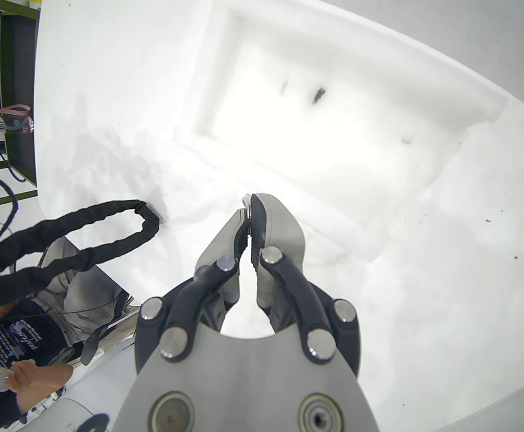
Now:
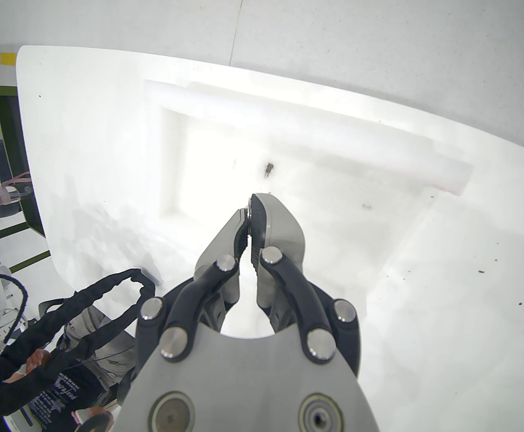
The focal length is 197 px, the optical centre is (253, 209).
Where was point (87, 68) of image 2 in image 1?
out of view
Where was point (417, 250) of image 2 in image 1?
[439, 192]
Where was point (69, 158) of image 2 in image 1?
[87, 74]
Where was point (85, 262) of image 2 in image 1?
[79, 195]
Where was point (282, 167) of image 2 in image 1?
[334, 92]
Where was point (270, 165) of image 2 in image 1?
[321, 90]
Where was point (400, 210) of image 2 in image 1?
[435, 148]
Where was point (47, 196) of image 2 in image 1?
[49, 118]
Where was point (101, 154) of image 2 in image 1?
[128, 70]
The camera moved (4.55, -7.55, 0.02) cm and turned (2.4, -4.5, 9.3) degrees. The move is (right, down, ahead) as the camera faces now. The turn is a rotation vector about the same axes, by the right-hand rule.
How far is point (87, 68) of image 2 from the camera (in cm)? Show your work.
Same point in image 1: out of view, so can't triangulate
Depth ≈ 25.0 cm
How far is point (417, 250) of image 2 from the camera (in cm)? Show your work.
Same point in image 1: (439, 192)
Lens distortion: too large to triangulate
Depth ≈ 16.2 cm
